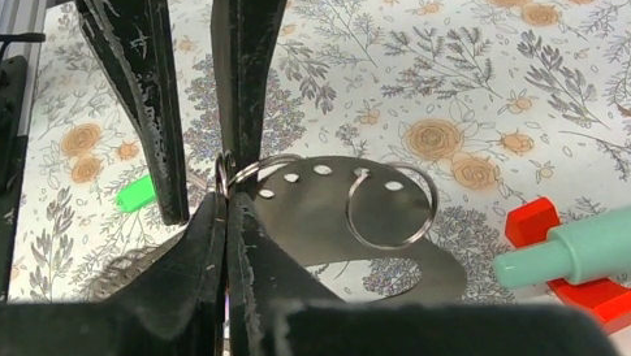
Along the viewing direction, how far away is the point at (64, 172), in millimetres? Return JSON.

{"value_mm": 466}

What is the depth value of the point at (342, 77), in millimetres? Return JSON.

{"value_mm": 484}

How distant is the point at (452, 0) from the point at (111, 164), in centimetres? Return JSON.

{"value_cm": 33.9}

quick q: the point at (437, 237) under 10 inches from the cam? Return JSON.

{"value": false}

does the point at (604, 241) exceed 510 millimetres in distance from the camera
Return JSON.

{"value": false}

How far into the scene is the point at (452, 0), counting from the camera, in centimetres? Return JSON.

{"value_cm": 52.4}

